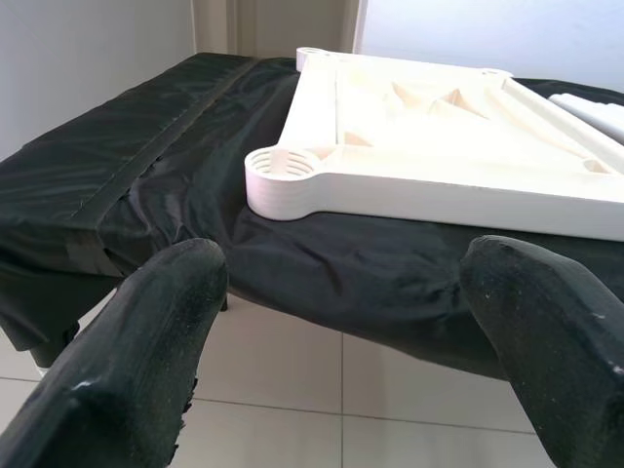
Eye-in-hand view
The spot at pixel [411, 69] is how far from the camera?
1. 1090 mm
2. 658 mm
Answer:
2. 658 mm
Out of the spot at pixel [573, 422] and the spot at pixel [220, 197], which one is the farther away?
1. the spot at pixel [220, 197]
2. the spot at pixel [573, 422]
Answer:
1. the spot at pixel [220, 197]
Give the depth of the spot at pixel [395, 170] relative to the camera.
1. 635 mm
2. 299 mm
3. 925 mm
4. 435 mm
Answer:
2. 299 mm
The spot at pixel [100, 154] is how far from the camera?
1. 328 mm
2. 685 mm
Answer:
1. 328 mm
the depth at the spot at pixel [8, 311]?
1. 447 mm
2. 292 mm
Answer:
2. 292 mm
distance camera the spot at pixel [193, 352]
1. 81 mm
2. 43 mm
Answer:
1. 81 mm
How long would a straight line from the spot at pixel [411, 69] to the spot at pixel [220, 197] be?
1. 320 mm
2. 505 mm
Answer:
2. 505 mm
